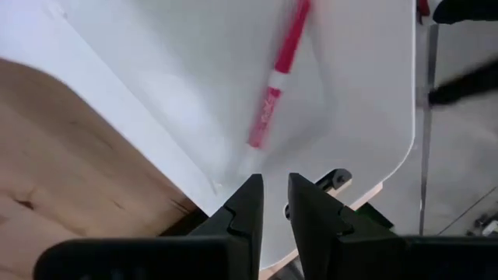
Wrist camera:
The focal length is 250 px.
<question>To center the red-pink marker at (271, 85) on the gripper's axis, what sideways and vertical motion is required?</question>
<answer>You'd move 0.3 centimetres right and 2.8 centimetres up.</answer>
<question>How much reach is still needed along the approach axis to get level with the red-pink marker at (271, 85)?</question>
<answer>About 9.3 centimetres, forward only.</answer>
